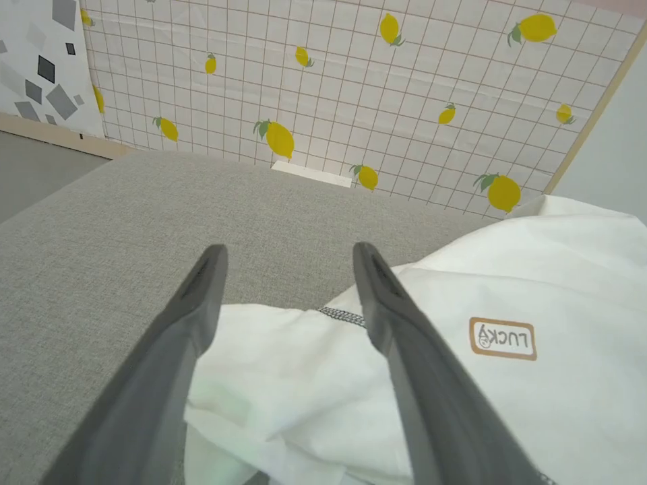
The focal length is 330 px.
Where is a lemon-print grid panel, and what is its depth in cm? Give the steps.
Position in the image: (319, 80)
Endpoints: (102, 108), (594, 108)
Size in pixels = 594 - 102 = 492 px
Physical size ~ 126.1 cm
Distance = focal length * physical size / size in pixels = 330 * 126.1 / 492 = 84.6 cm
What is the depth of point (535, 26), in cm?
63.4
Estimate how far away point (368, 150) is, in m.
0.862
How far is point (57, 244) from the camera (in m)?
0.273
